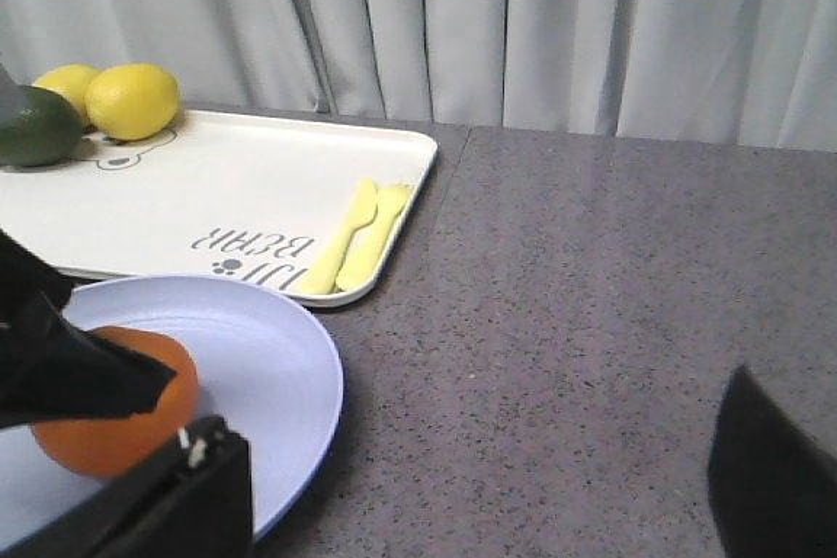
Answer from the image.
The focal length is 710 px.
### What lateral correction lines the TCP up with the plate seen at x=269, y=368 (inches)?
Something like 4.5 inches left.

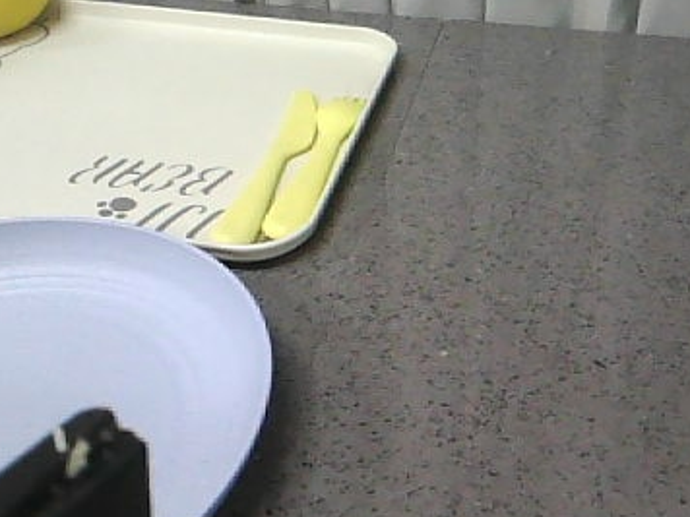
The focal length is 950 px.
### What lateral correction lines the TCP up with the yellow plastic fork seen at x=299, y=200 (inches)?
Something like 2.8 inches left.

